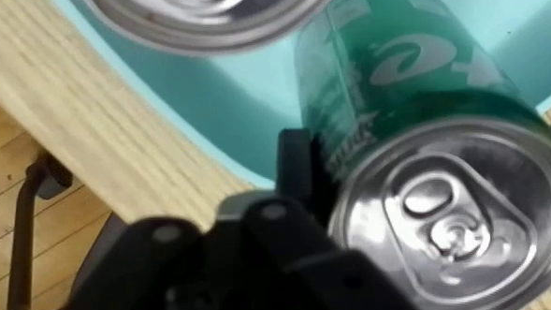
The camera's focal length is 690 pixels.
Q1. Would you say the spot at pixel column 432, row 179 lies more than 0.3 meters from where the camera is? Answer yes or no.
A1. No

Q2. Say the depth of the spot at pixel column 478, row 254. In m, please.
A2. 0.142

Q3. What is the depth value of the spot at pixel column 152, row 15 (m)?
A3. 0.117

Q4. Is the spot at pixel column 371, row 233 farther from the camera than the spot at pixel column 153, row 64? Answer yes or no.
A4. No

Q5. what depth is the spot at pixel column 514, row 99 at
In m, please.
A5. 0.140

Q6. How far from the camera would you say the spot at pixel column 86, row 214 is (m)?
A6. 1.109

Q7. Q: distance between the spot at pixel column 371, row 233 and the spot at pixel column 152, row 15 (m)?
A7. 0.061

